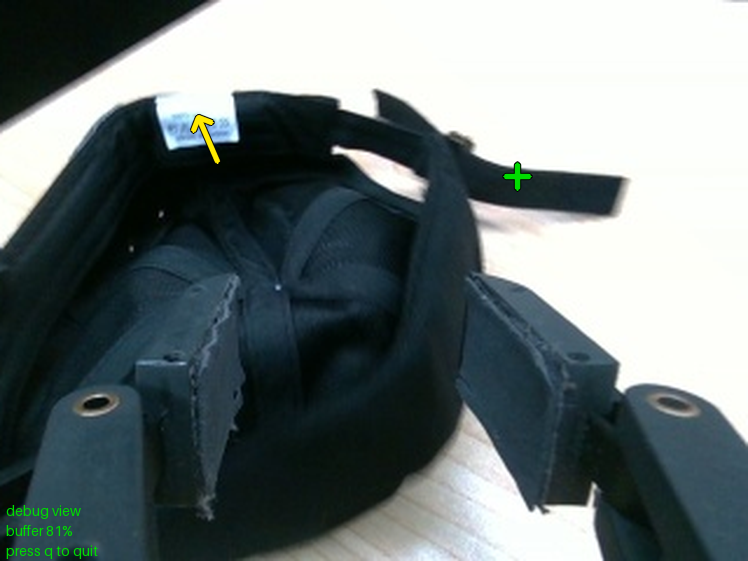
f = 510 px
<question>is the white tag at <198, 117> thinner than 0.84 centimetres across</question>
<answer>No.</answer>
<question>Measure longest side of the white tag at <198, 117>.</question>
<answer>Approximately 3.0 centimetres.</answer>
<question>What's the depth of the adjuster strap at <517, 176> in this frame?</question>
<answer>Approximately 21.2 centimetres.</answer>
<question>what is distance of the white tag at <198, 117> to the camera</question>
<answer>Approximately 20.1 centimetres.</answer>
